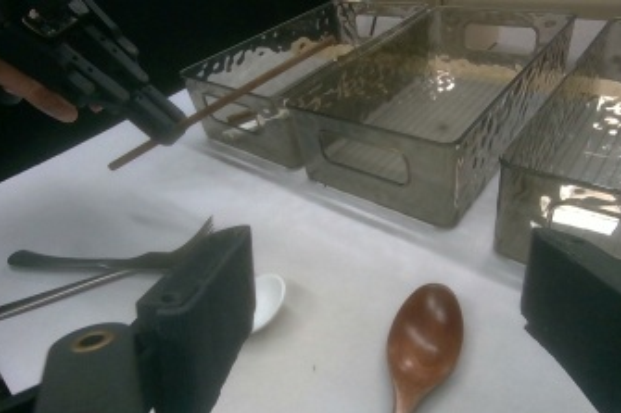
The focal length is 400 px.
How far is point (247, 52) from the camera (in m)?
0.473
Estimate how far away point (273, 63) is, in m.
0.510
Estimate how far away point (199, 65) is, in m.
0.429
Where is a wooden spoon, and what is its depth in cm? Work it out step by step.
Position in the image: (419, 356)
Edges: (387, 363), (456, 364)
Apparent span = sqrt((456 - 387)**2 + (364 - 363)**2) = 69 px
Physical span ~ 3.7 cm
Distance from the camera = focal length * physical span / apparent span = 400 * 3.7 / 69 = 21.4 cm
